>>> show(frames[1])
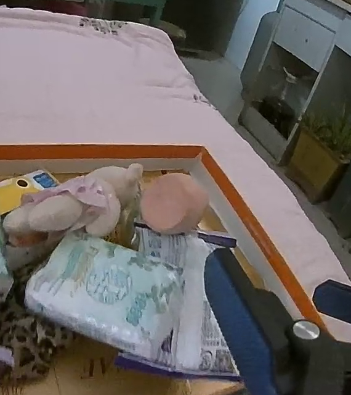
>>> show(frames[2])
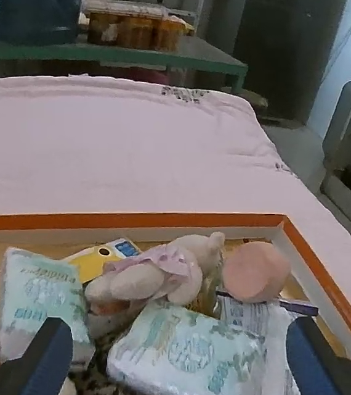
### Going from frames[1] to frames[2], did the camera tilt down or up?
up

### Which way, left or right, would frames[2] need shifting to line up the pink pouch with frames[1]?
left

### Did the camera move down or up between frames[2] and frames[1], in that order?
down

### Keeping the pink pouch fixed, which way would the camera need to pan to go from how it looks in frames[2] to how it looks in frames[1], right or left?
right

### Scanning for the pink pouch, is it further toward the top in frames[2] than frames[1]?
no

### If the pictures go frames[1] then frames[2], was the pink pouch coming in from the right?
no

